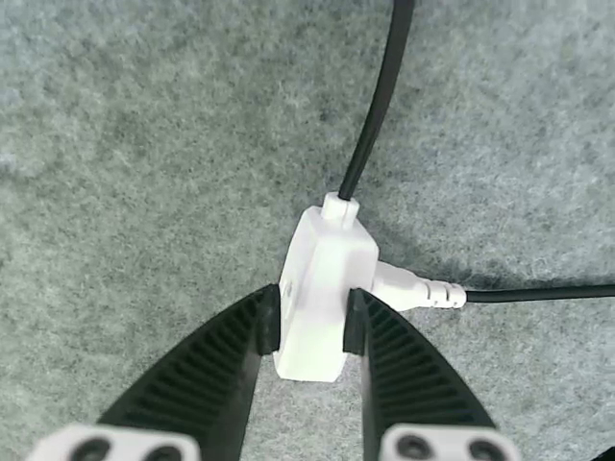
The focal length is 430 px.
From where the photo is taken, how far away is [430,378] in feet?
0.30

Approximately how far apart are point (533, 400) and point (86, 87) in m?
0.20

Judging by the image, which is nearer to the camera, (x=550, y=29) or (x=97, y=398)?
(x=550, y=29)

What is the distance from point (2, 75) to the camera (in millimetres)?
128

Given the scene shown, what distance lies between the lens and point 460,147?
0.438 feet

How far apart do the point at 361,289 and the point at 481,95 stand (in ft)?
0.22

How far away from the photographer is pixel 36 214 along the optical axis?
146 millimetres

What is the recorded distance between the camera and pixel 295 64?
4.93 inches

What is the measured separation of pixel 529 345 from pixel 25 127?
188 millimetres

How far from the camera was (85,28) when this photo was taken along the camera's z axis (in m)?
0.12

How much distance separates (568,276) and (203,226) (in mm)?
127

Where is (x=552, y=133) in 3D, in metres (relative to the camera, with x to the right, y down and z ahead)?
(0.071, -0.029, 0.131)

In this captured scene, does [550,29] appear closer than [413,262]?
Yes

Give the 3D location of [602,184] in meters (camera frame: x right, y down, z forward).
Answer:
(0.090, -0.015, 0.137)

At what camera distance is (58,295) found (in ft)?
0.52

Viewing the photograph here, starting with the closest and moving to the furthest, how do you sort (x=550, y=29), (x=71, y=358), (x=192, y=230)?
(x=550, y=29) → (x=192, y=230) → (x=71, y=358)

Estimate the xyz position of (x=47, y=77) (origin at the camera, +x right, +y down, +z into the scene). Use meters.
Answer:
(-0.080, -0.045, 0.128)

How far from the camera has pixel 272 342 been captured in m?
0.12

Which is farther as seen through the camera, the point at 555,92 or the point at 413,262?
the point at 413,262

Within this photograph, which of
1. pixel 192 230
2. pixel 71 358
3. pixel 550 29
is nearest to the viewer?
pixel 550 29

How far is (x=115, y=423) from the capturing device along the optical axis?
0.255 ft

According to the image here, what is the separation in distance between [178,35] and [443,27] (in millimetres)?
74
